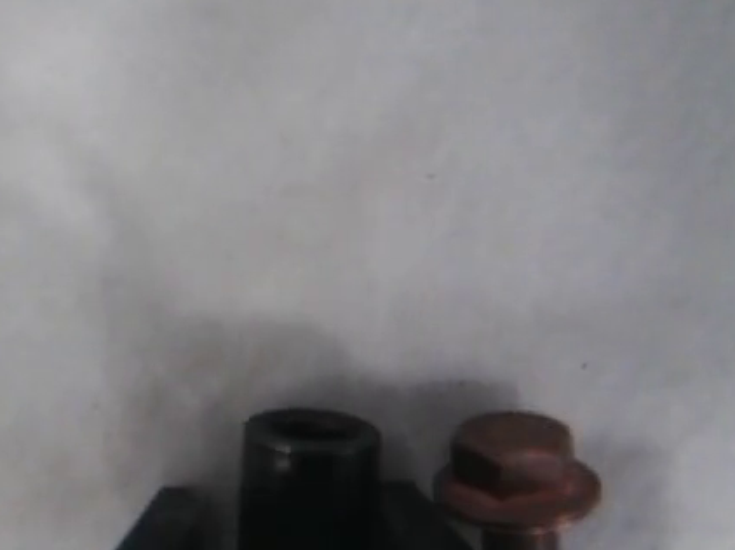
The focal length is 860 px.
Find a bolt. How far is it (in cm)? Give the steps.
Location: (514, 481)
Edge pixels: (436, 488), (564, 525)
Apparent size = √((564 − 436)² + (525 − 488)²) = 133 px
Real size ≈ 1.6 cm
Depth = focal length × real size ÷ apparent size = 860 × 1.6 ÷ 133 = 10.3 cm
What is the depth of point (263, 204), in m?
0.114
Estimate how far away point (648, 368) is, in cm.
11.7
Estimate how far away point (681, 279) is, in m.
0.116
